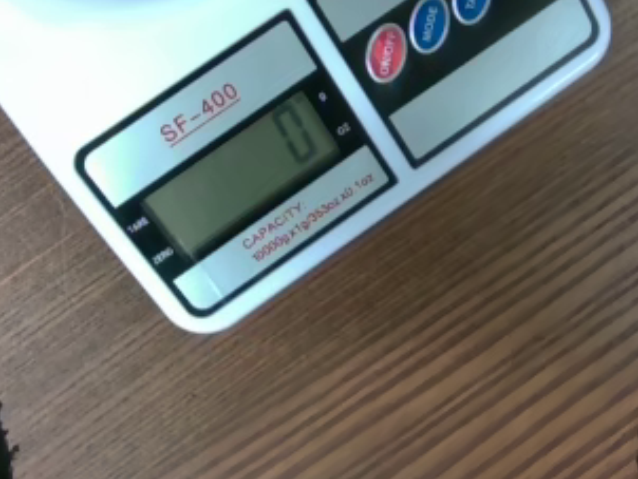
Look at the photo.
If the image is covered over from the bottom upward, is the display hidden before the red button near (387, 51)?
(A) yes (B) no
A
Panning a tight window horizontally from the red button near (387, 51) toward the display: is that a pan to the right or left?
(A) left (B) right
A
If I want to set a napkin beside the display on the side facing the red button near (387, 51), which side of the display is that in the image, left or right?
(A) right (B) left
A
